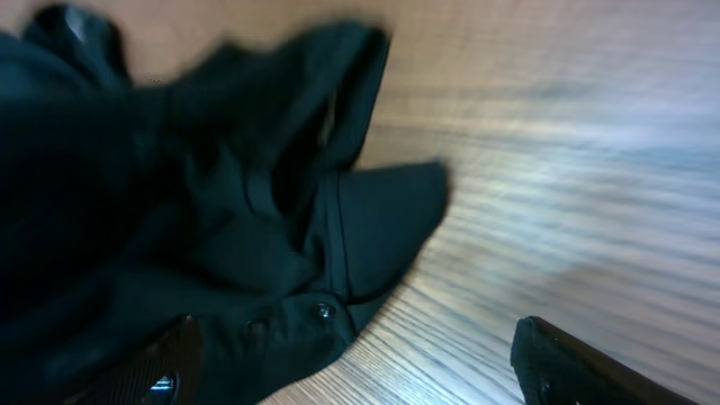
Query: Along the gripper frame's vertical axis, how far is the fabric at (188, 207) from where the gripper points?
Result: down 48 millimeters
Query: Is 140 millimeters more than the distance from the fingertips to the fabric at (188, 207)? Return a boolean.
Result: false
